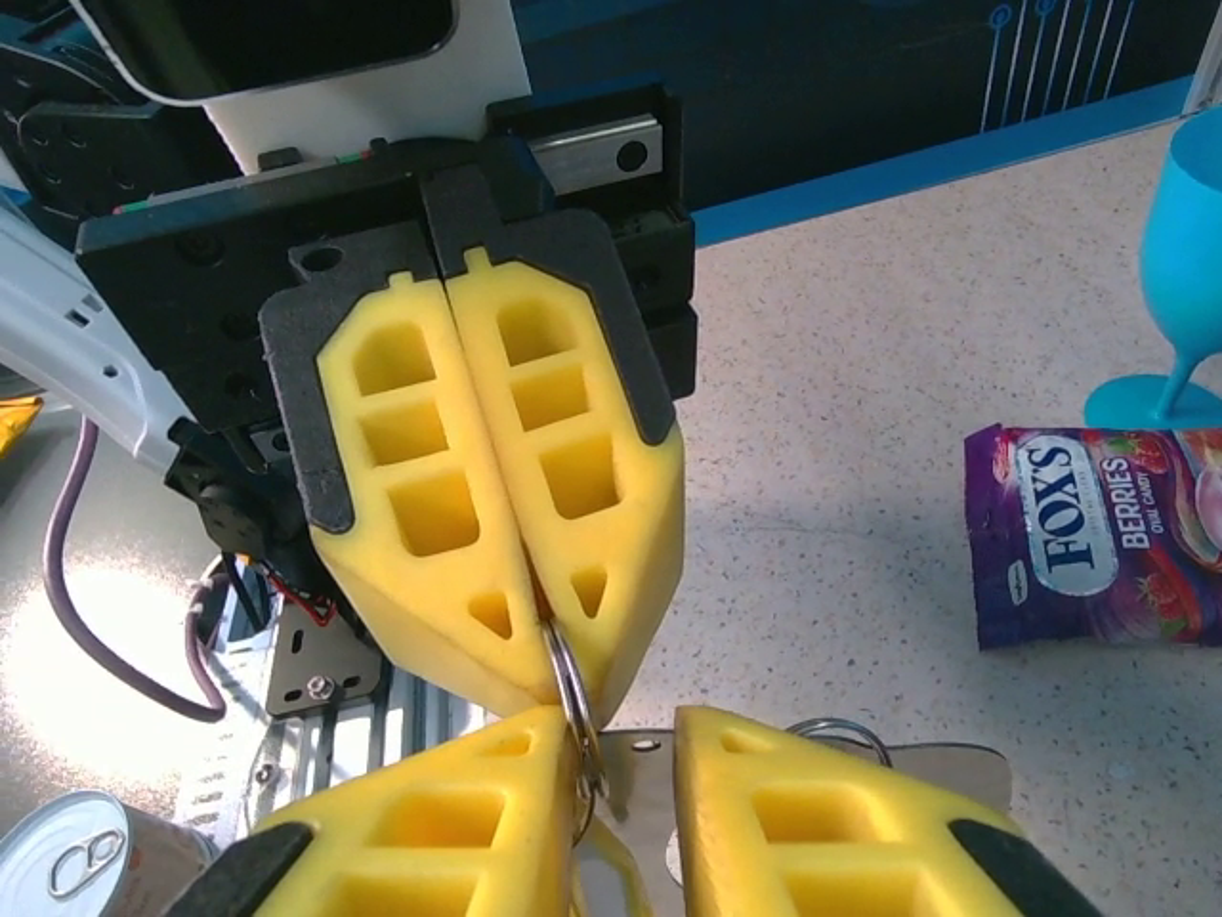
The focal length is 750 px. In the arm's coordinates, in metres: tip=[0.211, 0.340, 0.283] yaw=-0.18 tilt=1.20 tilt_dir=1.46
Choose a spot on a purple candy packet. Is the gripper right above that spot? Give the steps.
Purple candy packet: pixel (1098, 535)
Spot straight below the gripper: (625, 743)
Error right in the image: about 0.190 m
Error up in the image: about 0.176 m
Image right, in the arm's axes = (cos(yaw), sin(yaw)) = (cos(-0.18), sin(-0.18)) = (0.984, -0.179)
Image up, in the arm's axes = (-sin(yaw), cos(yaw)) = (0.179, 0.984)
Move = error right * image right + error up * image up = 0.190 * (0.984, -0.179) + 0.176 * (0.179, 0.984) = (0.218, 0.139) m
Goal = tip + move = (0.211, 0.340) + (0.218, 0.139) = (0.429, 0.479) m
Length of the move = sqrt(0.218^2 + 0.139^2) = 0.259 m
Lined up (within 0.02 m)? 0.259 >= 0.02, so no
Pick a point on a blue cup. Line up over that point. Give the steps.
Blue cup: pixel (1184, 287)
Spot straight below the gripper: (625, 743)
Error right in the image: about 0.229 m
Error up in the image: about 0.243 m
Image right, in the arm's axes = (cos(yaw), sin(yaw)) = (cos(-0.18), sin(-0.18)) = (0.984, -0.179)
Image up, in the arm's axes = (-sin(yaw), cos(yaw)) = (0.179, 0.984)
Move = error right * image right + error up * image up = 0.229 * (0.984, -0.179) + 0.243 * (0.179, 0.984) = (0.269, 0.198) m
Goal = tip + move = (0.211, 0.340) + (0.269, 0.198) = (0.480, 0.538) m
Length of the move = sqrt(0.269^2 + 0.198^2) = 0.334 m
Lined up before the move (within 0.02 m)? 0.334 >= 0.02, so no
